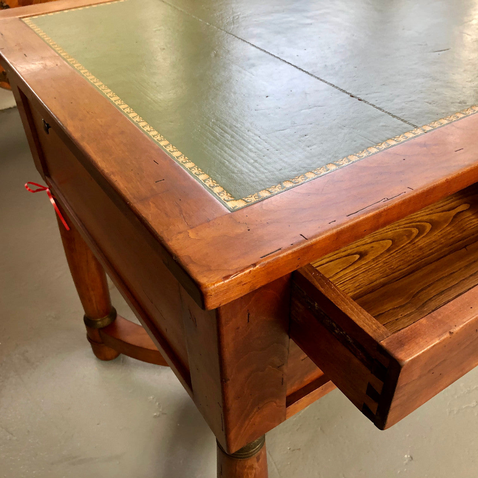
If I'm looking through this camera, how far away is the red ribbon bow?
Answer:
4.8 feet
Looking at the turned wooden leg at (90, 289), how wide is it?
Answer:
0.2 feet
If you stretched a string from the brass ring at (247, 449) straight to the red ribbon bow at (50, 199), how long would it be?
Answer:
2.0 feet
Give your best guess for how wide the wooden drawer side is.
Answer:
0.3 feet
